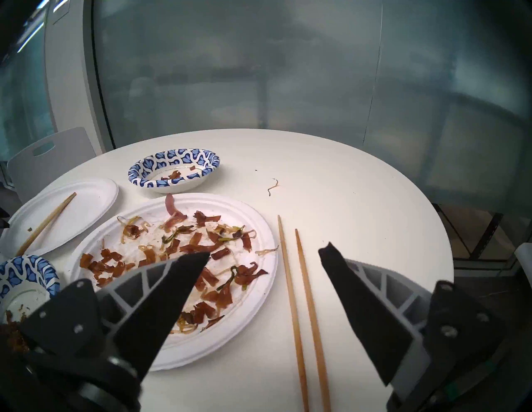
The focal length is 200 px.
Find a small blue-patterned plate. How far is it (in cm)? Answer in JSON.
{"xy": [194, 165], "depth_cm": 47.4}
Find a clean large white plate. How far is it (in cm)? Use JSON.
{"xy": [96, 195], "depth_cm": 37.7}
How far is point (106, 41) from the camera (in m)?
0.793
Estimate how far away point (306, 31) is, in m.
0.654
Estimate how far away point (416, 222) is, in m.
0.298
